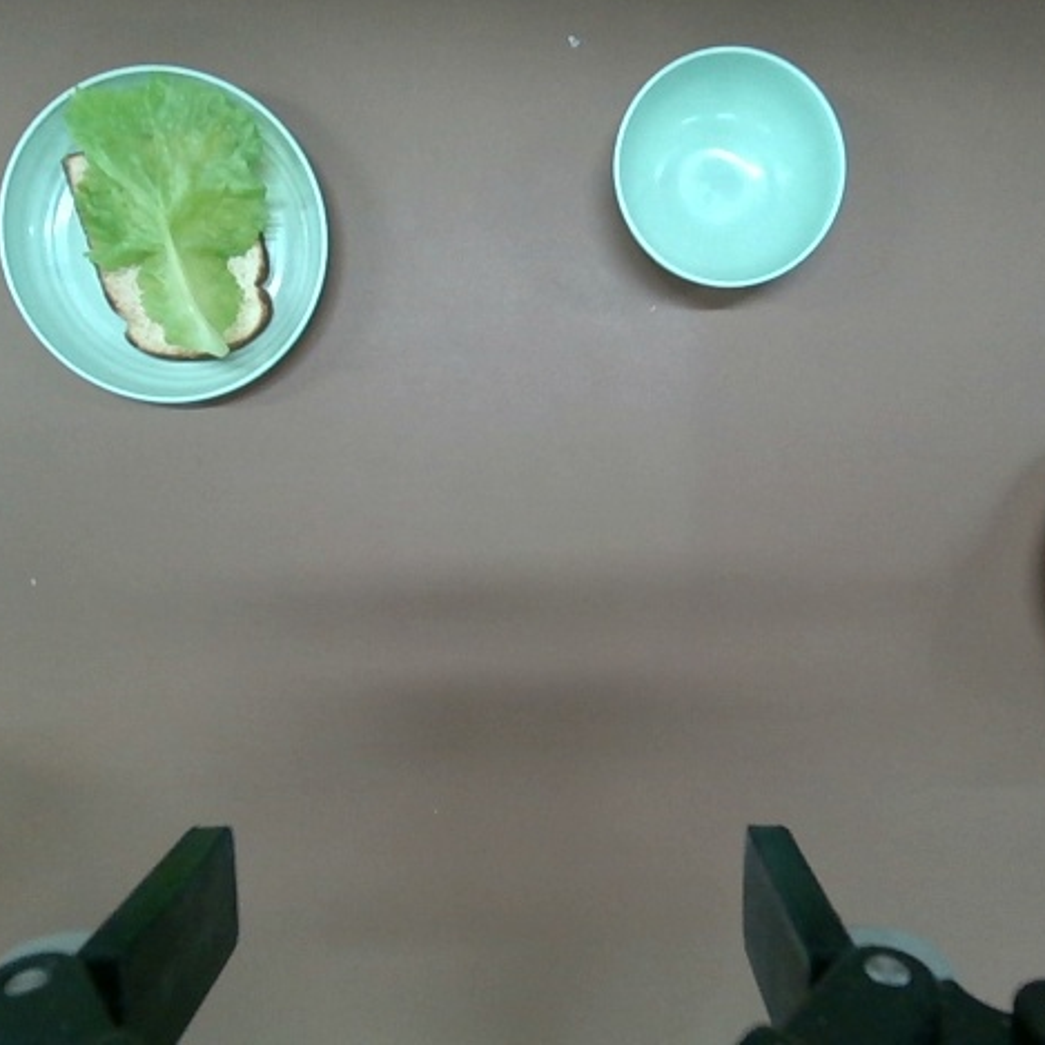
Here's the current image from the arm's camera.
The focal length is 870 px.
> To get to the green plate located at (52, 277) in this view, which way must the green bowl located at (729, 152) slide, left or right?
Left
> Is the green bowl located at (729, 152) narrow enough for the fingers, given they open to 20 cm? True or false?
True
